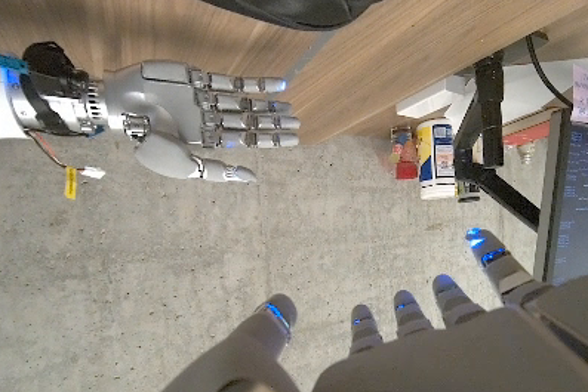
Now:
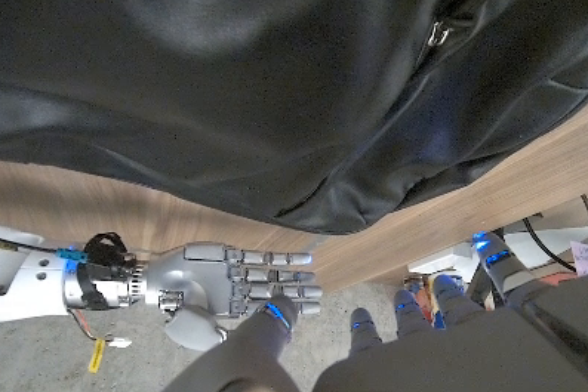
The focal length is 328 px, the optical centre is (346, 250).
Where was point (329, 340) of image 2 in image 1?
[315, 193]
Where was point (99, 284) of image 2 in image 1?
[52, 101]
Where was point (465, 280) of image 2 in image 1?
[454, 127]
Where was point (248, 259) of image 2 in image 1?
[215, 84]
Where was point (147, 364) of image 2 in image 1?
[132, 213]
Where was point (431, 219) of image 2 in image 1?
[425, 35]
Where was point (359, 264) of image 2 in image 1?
[343, 103]
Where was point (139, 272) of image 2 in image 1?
[95, 92]
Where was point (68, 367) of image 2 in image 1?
[51, 214]
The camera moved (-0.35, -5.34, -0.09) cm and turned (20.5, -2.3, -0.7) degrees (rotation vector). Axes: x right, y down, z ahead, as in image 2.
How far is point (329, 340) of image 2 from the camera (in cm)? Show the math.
Match in image 1: (315, 193)
Lens distortion: small, but non-square pixels can throw off triangulation
Estimated depth ~ 101.0 cm
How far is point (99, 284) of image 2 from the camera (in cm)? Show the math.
Match in image 1: (52, 101)
Lens distortion: small, but non-square pixels can throw off triangulation
Estimated depth ~ 39.2 cm
